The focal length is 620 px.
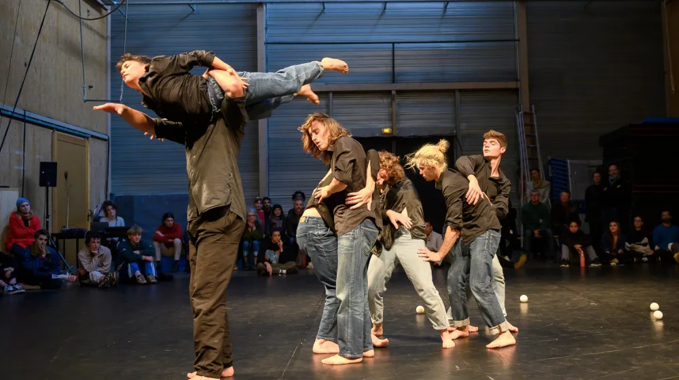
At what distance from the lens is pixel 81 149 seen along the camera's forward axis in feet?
42.2

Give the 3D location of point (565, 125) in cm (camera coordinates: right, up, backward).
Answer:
(527, 149, -1448)

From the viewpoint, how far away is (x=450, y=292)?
4.57 metres

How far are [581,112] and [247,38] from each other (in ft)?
26.2

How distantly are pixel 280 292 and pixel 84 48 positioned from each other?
8286 mm

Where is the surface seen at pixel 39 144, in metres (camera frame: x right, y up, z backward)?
(-5.34, 0.82, -11.09)

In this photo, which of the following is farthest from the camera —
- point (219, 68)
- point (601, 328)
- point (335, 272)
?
point (601, 328)

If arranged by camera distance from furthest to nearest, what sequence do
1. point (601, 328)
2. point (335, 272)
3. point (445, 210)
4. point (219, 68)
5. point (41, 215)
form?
1. point (445, 210)
2. point (41, 215)
3. point (601, 328)
4. point (335, 272)
5. point (219, 68)

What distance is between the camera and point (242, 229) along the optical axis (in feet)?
10.6

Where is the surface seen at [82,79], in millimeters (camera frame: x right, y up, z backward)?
(-5356, 2300, -12977)

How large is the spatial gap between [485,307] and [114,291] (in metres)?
5.75

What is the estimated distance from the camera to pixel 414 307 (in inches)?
243

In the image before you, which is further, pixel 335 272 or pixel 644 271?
pixel 644 271

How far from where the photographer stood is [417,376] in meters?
3.44

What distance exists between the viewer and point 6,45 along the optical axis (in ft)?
33.1

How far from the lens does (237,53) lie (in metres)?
14.4

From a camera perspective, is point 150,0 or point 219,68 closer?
point 219,68

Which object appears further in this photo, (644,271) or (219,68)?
(644,271)

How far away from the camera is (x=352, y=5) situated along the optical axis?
47.9 ft

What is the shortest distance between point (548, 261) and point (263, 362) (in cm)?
869

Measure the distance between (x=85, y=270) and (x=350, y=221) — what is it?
22.4 ft

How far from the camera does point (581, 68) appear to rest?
14.6 metres

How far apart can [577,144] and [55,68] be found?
11.3 metres
